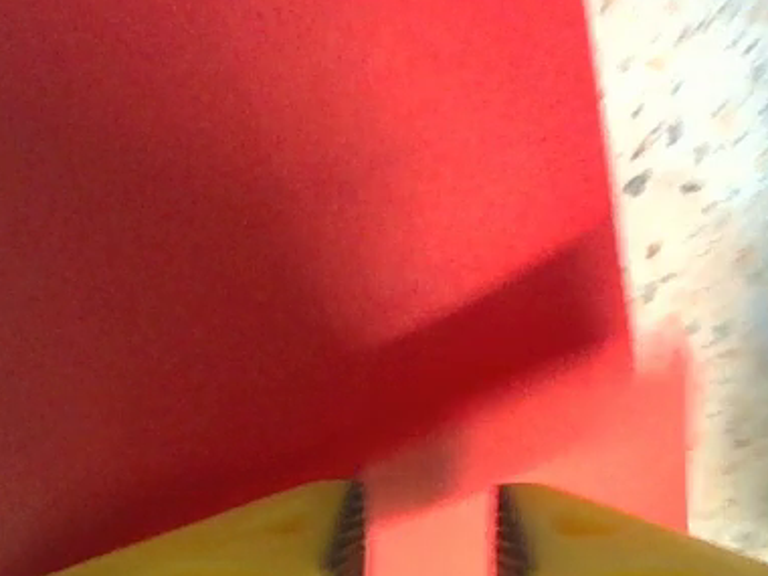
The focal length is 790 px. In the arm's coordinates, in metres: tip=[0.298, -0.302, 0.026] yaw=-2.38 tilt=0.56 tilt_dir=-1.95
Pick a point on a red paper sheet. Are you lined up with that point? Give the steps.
Red paper sheet: at (190, 182)
Where the gripper would land: (367, 455)
Offset right in the image ≈ -0.021 m
Offset up in the image ≈ 0.040 m
Image right, in the arm's axes = (cos(yaw), sin(yaw)) = (cos(-2.38), sin(-2.38)) = (-0.724, -0.690)
Image up, in the arm's axes = (-sin(yaw), cos(yaw)) = (0.690, -0.724)
Move = offset right × image right + offset up × image up = -0.021 × (-0.724, -0.690) + 0.040 × (0.690, -0.724) = (0.043, -0.014) m
Goal = tip + move = (0.298, -0.302) + (0.043, -0.014) = (0.341, -0.316) m
Length of the move = √(0.043² + (-0.014)²) = 0.045 m
Lined up (within 0.02 m)? 0.045 ≥ 0.02, so no
